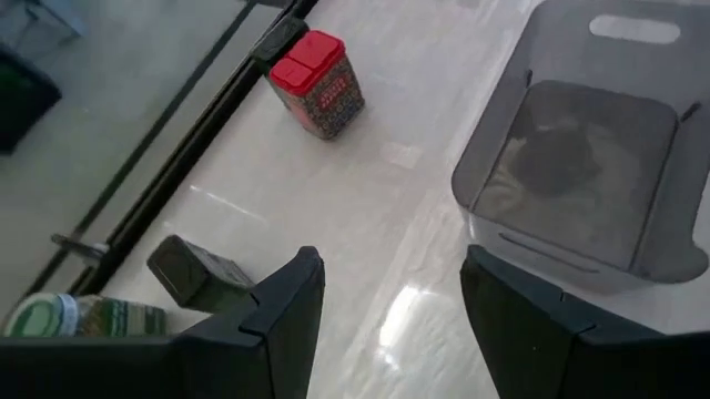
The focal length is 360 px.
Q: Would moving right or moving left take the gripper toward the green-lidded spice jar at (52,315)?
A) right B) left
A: B
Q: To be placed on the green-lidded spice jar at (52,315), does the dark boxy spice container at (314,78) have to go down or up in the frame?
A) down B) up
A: A
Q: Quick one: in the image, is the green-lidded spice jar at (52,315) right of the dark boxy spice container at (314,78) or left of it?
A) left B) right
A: A
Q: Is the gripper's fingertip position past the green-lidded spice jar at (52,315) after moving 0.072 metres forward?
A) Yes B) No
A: B
